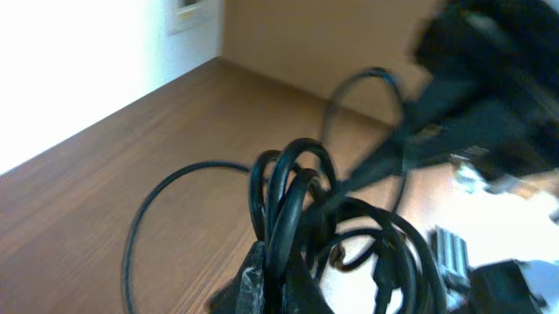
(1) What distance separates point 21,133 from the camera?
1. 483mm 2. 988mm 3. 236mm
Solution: 1
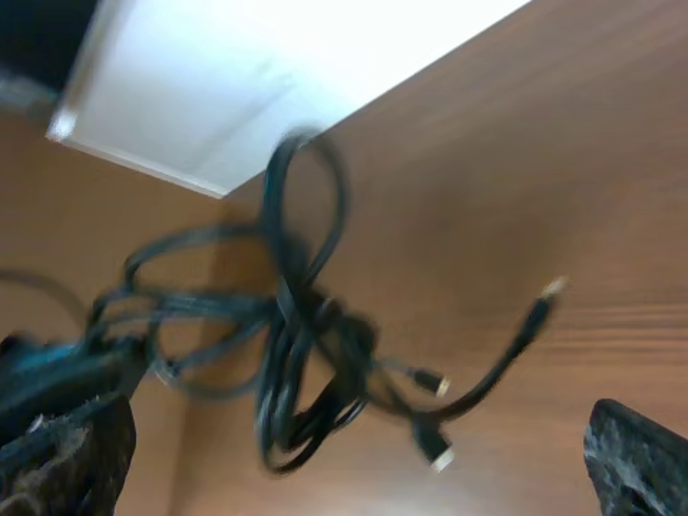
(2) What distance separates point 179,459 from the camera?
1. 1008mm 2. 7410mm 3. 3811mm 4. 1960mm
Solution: 1
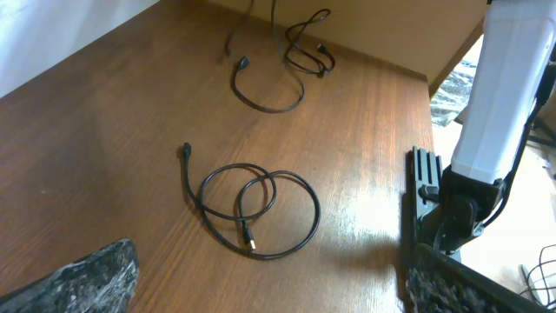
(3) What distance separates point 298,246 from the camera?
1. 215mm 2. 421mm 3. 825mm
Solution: 2
